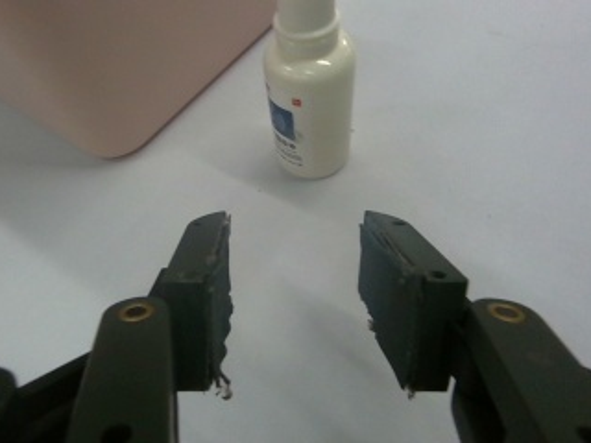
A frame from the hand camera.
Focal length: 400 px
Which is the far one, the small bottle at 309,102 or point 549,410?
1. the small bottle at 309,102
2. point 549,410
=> 1
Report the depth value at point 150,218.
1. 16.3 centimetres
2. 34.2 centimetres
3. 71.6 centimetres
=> 1
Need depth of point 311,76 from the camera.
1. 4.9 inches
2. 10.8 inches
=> 1
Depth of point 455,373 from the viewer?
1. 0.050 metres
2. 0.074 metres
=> 2
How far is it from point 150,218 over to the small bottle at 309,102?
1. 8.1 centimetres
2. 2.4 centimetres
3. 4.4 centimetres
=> 1
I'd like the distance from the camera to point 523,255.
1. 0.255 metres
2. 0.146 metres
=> 2
